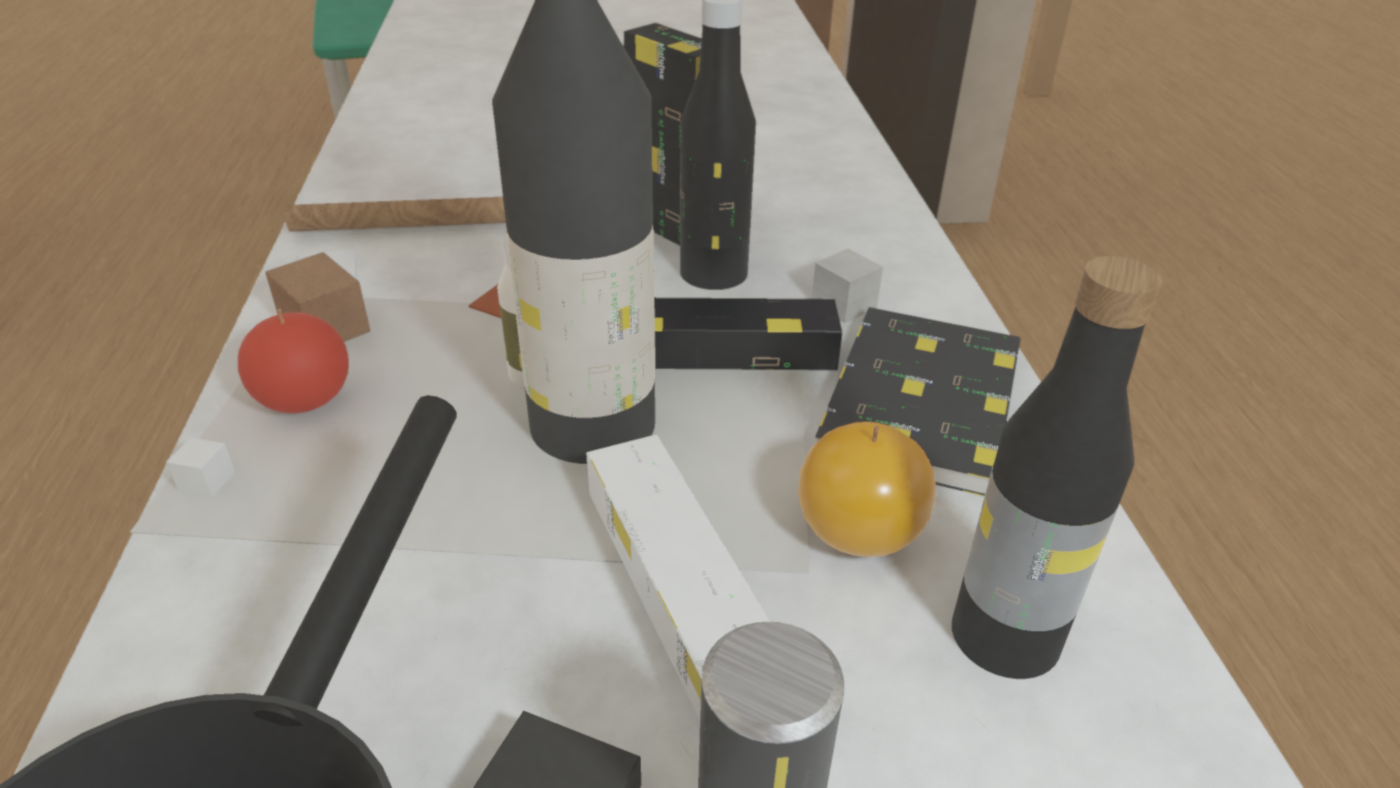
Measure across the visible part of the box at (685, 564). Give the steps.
True span ≈ 5.5 cm
Edges: (636, 589), (724, 546)
Apparent span = √((724 - 636)² + (589 - 546)²) = 98 px
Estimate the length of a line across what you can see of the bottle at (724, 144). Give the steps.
True span ≈ 5.7 cm
Edges: (681, 143), (754, 146)
Apparent span = √((754 - 681)² + (146 - 143)²) = 73 px
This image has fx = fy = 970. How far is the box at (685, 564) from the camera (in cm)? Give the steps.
Depth = focal length · true span / apparent span = 970 · 5.5 / 98 = 54.4 cm
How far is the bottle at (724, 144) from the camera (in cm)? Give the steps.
Depth = focal length · true span / apparent span = 970 · 5.7 / 73 = 75.7 cm
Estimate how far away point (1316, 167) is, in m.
2.829
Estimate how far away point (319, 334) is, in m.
0.657
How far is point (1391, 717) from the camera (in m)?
1.351
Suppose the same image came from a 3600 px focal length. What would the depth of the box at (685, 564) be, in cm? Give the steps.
Depth = focal length · true span / apparent span = 3600 · 5.5 / 98 = 202.0 cm
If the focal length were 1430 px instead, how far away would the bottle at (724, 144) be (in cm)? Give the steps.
Depth = focal length · true span / apparent span = 1430 · 5.7 / 73 = 111.7 cm
